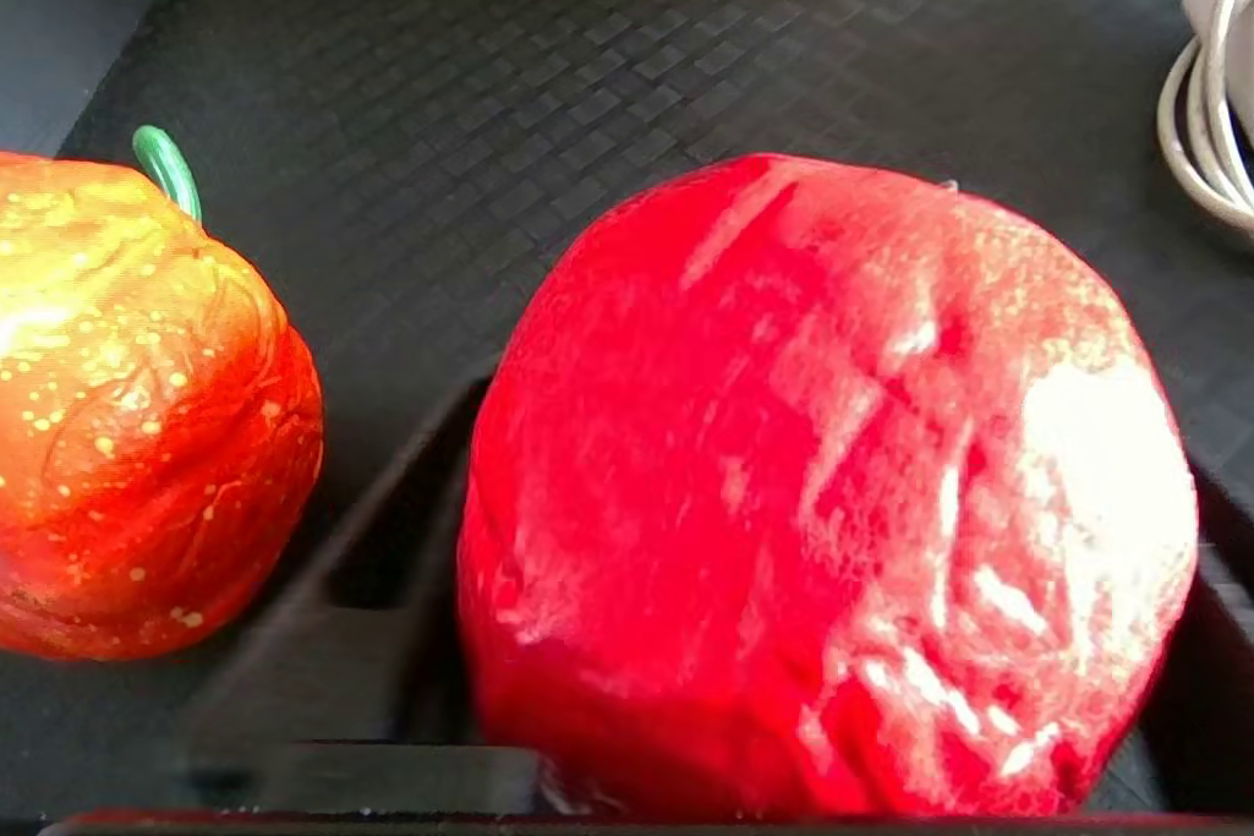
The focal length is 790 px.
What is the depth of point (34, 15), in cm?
22.4
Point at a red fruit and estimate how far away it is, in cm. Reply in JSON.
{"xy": [130, 409], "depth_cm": 10.2}
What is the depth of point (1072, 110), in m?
0.167
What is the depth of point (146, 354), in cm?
10.4
